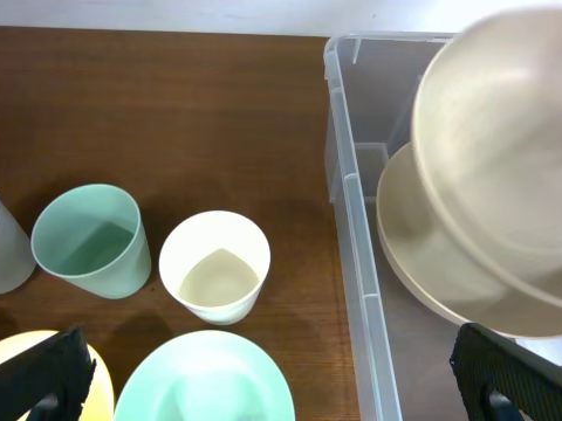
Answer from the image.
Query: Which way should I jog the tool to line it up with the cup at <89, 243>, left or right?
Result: left
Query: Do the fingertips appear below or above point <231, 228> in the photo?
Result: below
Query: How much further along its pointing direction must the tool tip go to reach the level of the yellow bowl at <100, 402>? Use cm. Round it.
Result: approx. 12 centimetres
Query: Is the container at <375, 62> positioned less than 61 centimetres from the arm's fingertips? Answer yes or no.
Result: yes
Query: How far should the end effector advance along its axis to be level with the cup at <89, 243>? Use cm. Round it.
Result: approx. 22 centimetres
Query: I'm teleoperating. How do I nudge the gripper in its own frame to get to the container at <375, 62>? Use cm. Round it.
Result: right 9 centimetres / up 4 centimetres / forward 29 centimetres
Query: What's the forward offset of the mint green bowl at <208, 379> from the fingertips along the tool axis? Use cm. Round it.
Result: approx. 14 centimetres
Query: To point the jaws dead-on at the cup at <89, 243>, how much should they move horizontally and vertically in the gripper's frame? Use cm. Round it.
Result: left 17 centimetres / down 10 centimetres
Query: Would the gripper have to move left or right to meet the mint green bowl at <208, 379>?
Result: left
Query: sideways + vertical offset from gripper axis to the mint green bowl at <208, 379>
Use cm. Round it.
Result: left 5 centimetres / down 18 centimetres
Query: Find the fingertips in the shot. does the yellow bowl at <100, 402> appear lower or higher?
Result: lower
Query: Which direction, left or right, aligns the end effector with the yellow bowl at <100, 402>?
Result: left
